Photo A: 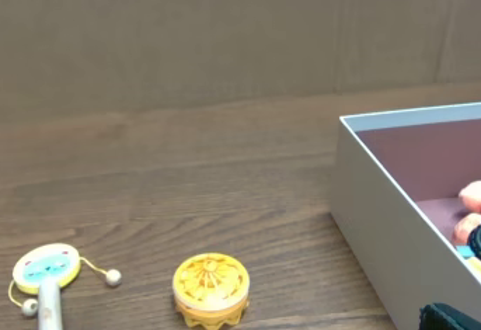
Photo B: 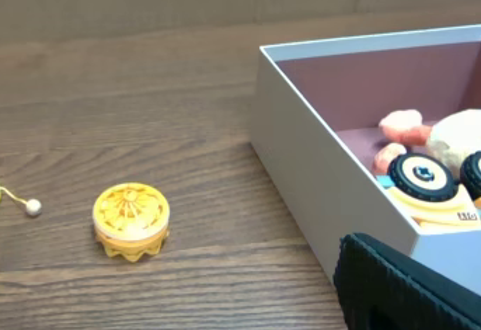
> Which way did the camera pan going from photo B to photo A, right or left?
left
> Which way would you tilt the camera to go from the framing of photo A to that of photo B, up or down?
down
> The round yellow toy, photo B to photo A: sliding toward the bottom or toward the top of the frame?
toward the bottom
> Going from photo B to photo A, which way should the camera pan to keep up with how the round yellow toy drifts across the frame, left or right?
right
